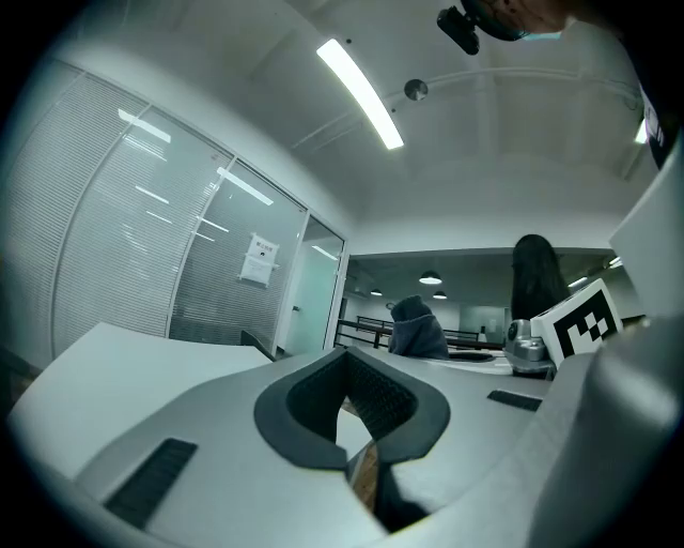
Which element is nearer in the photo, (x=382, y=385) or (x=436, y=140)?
(x=382, y=385)

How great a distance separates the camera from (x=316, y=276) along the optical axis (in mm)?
3040

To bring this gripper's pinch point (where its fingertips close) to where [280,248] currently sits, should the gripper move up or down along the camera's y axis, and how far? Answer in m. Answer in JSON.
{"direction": "up", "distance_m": 0.333}

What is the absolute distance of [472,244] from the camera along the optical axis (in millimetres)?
1745

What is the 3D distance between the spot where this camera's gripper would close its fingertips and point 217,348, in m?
1.15

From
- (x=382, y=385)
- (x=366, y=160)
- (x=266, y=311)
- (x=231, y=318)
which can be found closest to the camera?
(x=382, y=385)

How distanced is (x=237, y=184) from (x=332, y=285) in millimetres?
2071

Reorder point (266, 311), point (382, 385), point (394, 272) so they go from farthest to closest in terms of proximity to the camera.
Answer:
point (394, 272), point (266, 311), point (382, 385)

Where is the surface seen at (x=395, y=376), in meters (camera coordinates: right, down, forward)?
(0.025, 0.050, 0.068)

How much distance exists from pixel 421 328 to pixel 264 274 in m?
1.85

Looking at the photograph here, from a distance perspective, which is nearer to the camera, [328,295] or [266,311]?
[266,311]

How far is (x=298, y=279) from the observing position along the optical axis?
3.20 meters

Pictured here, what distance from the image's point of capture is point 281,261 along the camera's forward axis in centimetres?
191.1

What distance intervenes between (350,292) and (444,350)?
535.7cm

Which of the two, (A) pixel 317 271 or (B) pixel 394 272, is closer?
(A) pixel 317 271

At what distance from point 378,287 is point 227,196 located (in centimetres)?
514.9

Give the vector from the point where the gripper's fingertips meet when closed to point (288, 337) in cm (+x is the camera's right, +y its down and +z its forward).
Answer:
(-111.6, 128.3, 293.5)

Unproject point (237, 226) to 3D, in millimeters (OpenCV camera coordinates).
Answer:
(-1075, -465, 1456)

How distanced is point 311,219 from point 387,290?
13.220 feet

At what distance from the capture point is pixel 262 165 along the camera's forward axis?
1598 millimetres

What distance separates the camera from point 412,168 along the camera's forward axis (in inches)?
100.15

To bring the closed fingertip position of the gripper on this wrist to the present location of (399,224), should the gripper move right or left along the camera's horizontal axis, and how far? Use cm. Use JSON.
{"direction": "right", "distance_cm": 93.2}

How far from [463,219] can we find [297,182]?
2.37 m

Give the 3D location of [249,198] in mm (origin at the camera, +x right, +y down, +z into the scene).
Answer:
(-1016, -798, 1534)

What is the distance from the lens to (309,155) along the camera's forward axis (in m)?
2.17

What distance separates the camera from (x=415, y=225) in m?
2.37

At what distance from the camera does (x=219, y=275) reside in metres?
1.33
